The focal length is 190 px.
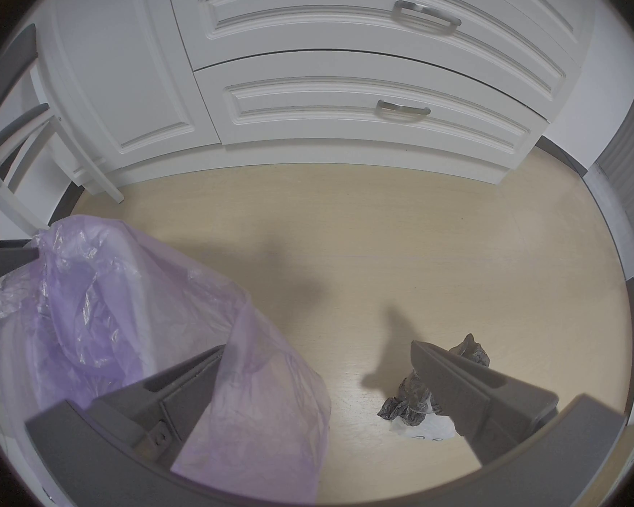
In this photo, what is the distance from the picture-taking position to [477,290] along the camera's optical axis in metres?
0.300

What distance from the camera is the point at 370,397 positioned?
0.783 feet

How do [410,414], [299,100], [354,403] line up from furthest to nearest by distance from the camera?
[299,100] → [354,403] → [410,414]

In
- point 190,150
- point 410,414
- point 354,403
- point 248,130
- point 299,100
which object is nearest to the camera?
point 410,414

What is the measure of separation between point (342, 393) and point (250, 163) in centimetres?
54.0

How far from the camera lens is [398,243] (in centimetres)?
35.1

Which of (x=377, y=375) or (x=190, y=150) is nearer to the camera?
(x=377, y=375)

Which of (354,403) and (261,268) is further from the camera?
(261,268)

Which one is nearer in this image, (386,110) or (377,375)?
(377,375)

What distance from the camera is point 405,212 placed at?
1.252 ft

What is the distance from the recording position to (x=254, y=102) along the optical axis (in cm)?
29.7

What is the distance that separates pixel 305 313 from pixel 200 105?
1.521 ft

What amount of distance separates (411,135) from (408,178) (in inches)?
4.45

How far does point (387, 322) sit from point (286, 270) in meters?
0.196

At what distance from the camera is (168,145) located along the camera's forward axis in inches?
14.26

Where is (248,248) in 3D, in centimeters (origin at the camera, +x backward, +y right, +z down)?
(-35.4, -13.3, -0.9)

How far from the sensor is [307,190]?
16.33 inches

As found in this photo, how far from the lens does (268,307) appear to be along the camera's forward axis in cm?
30.6

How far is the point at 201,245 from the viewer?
1.185ft

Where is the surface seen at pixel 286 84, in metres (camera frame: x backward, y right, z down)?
(-0.268, -0.057, -0.308)

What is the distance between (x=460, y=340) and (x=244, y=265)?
1.374 feet

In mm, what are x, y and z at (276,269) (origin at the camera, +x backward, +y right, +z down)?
(-335, -73, 29)

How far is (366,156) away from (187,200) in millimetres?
469
